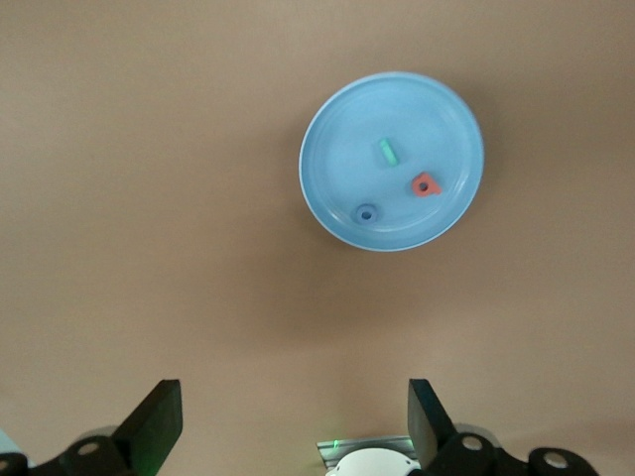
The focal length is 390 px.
### Depth reading at the blue plate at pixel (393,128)?
~0.418 m

### the move, not forward, that aims the claw at the blue plate?
Right: 0.089 m, up: 0.163 m

